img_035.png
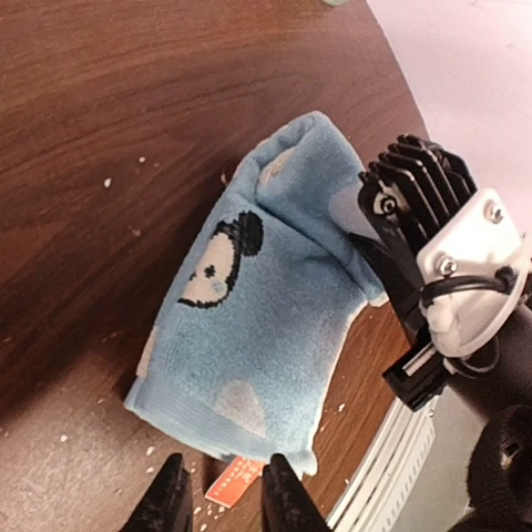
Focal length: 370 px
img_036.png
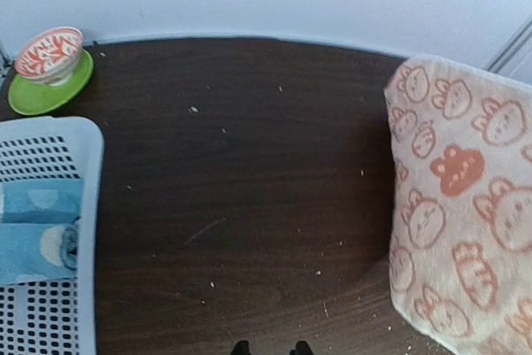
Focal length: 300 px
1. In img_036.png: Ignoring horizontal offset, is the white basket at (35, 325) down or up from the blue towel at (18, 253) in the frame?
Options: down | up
down
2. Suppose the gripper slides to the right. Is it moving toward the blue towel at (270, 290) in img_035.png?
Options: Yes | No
Yes
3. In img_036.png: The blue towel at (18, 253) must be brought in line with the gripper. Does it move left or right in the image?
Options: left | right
right
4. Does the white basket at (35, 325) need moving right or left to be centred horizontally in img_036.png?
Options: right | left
right
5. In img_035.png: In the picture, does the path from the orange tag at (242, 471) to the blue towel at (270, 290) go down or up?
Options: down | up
up
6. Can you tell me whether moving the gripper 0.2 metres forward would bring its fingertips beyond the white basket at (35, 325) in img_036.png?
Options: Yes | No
Yes
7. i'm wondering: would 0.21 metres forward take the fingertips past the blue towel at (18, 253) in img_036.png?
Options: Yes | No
Yes
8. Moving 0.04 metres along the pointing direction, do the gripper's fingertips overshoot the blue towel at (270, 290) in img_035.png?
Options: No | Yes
No
